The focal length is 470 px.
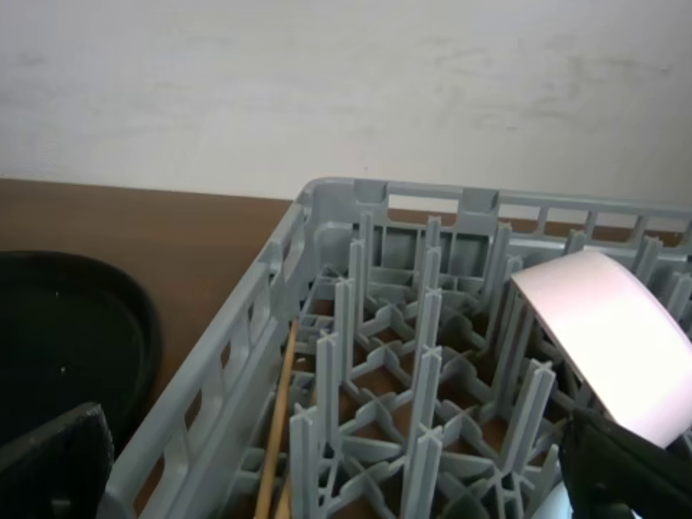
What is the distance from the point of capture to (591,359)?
8.71 inches

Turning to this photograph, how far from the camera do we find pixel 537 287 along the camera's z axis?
24.6cm

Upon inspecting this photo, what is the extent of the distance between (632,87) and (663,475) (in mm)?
588

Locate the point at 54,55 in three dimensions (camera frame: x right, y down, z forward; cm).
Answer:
(-38.9, -27.2, 60.2)

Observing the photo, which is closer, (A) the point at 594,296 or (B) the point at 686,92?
(A) the point at 594,296

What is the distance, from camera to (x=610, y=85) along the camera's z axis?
1.756 ft

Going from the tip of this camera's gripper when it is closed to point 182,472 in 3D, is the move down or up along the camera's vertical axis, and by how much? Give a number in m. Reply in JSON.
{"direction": "down", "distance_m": 0.059}

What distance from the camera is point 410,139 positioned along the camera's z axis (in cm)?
59.3

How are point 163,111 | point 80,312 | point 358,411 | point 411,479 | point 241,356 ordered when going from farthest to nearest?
1. point 163,111
2. point 80,312
3. point 358,411
4. point 241,356
5. point 411,479

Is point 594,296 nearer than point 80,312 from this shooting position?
Yes

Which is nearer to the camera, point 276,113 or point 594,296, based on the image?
point 594,296

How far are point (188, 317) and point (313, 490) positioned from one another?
23.4 cm

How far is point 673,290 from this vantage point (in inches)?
12.46

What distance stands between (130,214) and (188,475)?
0.47 m

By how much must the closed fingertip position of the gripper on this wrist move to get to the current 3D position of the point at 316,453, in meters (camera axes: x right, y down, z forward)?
(-0.010, 0.057, 0.126)

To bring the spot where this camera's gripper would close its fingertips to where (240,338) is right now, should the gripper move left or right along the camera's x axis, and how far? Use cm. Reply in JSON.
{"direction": "left", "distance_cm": 5.7}

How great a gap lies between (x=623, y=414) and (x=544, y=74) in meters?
0.44

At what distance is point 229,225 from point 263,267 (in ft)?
0.99

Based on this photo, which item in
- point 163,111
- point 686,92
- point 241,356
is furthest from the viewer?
point 163,111

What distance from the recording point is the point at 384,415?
0.30 metres

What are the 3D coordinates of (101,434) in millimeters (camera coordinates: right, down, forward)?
(-49, 35, 92)

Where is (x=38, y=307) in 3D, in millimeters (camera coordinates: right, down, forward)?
(-279, 44, 412)

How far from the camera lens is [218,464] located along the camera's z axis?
0.23 m

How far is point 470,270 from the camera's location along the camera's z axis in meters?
0.45

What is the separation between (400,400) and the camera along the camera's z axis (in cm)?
31.3

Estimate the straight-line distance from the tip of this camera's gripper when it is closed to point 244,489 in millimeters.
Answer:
190

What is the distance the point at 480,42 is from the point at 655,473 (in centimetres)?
55.1
